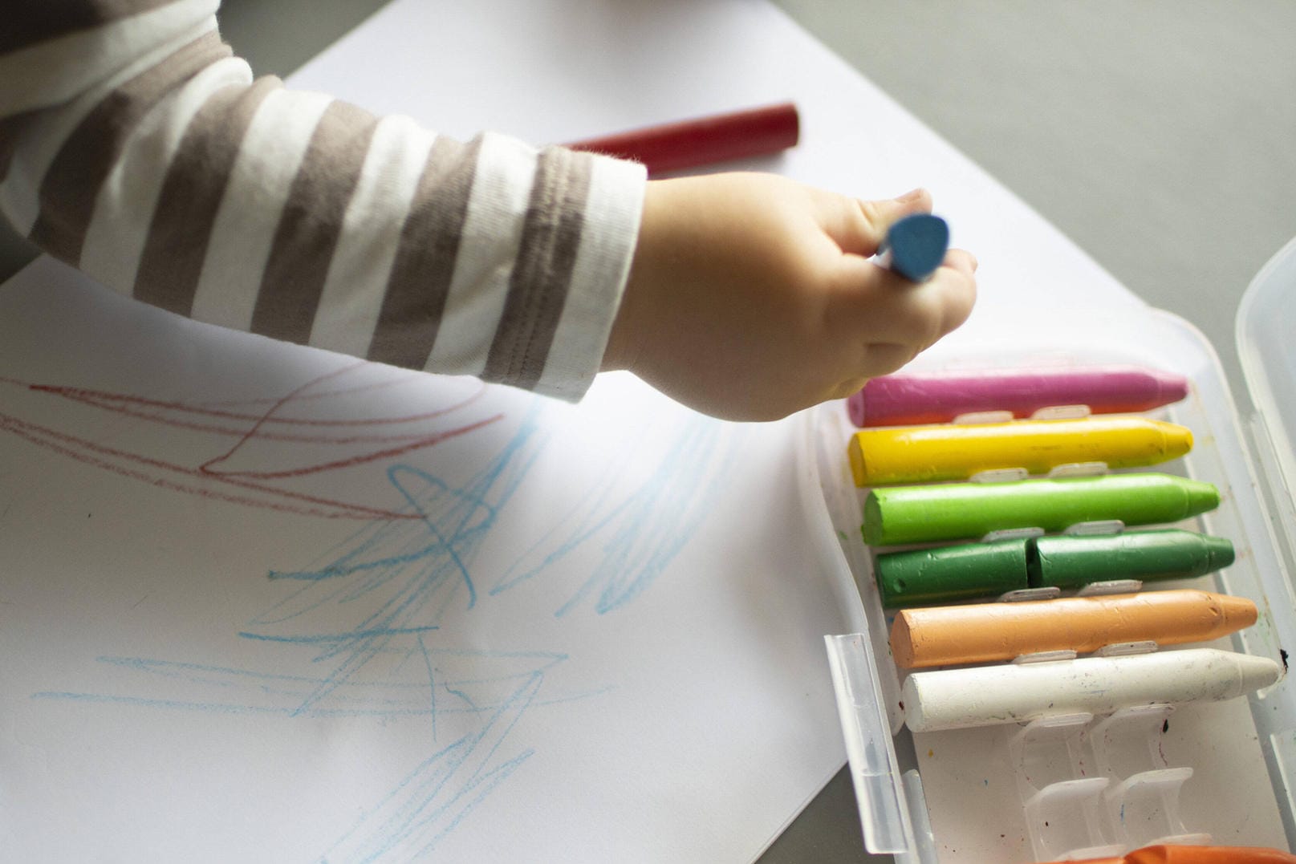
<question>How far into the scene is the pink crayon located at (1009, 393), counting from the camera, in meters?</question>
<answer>Its depth is about 0.321 meters.</answer>
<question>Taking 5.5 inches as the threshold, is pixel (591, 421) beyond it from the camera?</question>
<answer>yes</answer>
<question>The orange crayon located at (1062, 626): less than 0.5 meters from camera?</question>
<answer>yes</answer>
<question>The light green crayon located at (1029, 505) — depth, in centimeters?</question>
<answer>I'd estimate 31.0 centimeters.</answer>
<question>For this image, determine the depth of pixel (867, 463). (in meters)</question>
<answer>0.307 meters, roughly.</answer>
